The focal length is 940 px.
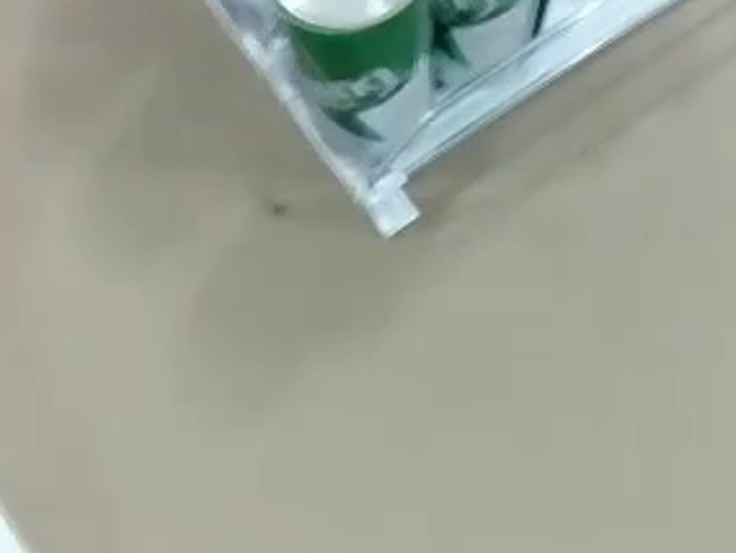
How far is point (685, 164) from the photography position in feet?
1.306

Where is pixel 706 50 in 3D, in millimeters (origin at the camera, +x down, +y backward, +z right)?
(-108, -406, 156)

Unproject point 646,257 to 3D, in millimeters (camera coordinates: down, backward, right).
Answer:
(-9, -393, 121)

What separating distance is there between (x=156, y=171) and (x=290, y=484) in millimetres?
154

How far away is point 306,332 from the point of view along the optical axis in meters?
0.400

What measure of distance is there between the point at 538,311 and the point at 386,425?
81 millimetres

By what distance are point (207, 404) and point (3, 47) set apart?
0.691ft

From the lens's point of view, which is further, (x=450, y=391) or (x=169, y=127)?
(x=169, y=127)

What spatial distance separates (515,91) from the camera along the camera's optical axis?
1.339 feet

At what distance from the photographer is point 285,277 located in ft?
1.329

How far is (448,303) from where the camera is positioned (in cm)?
39.7

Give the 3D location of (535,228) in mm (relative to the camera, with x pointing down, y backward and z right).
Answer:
(-21, -399, 72)

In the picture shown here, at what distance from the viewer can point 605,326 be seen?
1.276 feet

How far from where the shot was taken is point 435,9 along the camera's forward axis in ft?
1.086

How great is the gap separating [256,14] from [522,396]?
206mm

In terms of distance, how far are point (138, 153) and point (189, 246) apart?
52 mm

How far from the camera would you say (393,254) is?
402mm

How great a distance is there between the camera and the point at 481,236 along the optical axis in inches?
15.75

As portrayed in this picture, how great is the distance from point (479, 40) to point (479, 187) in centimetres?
7.5

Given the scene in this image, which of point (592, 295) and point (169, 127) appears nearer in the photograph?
point (592, 295)
